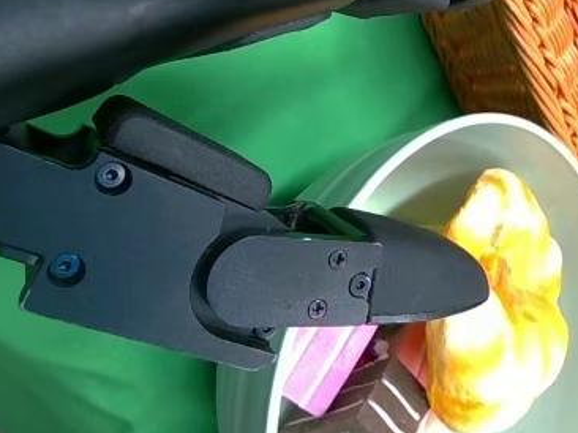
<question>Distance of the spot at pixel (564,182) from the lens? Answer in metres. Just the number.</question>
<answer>0.266</answer>
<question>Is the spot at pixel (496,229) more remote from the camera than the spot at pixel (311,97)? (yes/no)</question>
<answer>no</answer>
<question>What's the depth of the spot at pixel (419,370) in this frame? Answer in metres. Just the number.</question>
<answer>0.247</answer>
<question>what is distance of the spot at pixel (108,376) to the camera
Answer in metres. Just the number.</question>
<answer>0.252</answer>
